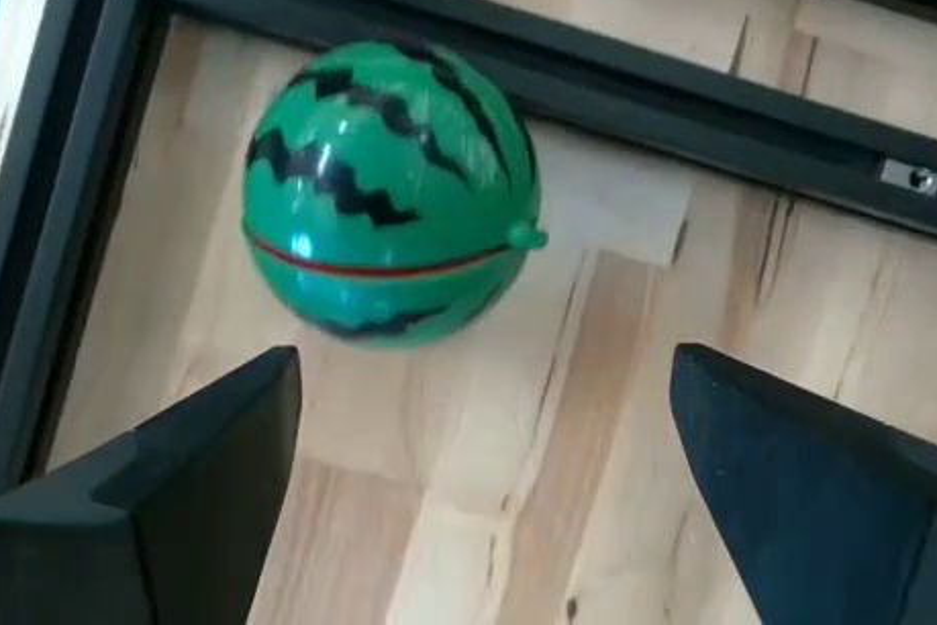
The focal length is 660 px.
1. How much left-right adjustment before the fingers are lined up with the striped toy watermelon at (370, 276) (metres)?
About 0.021 m to the left.
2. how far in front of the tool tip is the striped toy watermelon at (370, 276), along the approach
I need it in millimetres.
9 mm forward.
